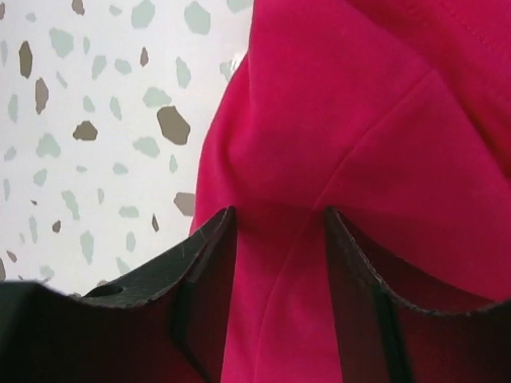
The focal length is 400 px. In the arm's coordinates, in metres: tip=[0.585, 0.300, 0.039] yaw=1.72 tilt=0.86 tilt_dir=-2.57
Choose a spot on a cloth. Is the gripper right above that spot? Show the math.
Cloth: at (404, 96)
Going straight down, the gripper lands at: (280, 216)
Gap right in the image ≈ 0.044 m
Gap up in the image ≈ 0.043 m
Image right, in the arm's axes = (cos(yaw), sin(yaw)) = (cos(1.72), sin(1.72)) = (-0.149, 0.989)
Image up, in the arm's axes = (-sin(yaw), cos(yaw)) = (-0.989, -0.149)
Move = gap right × image right + gap up × image up = 0.044 × (-0.149, 0.989) + 0.043 × (-0.989, -0.149) = (-0.049, 0.037) m
Target = tip + move = (0.585, 0.300) + (-0.049, 0.037) = (0.536, 0.337) m
Length of the move = √((-0.049)² + 0.037²) = 0.061 m
Lined up (within 0.02 m)? 0.061 ≥ 0.02, so no
